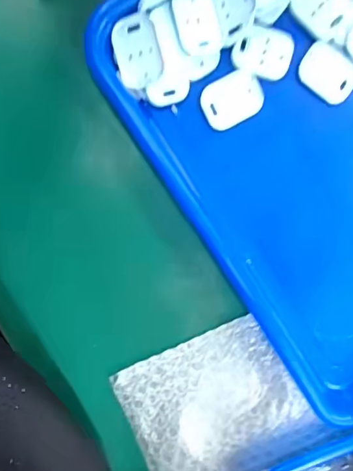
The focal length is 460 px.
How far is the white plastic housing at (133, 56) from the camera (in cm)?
28.1
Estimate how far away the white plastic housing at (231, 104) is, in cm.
30.9
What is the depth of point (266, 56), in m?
0.302
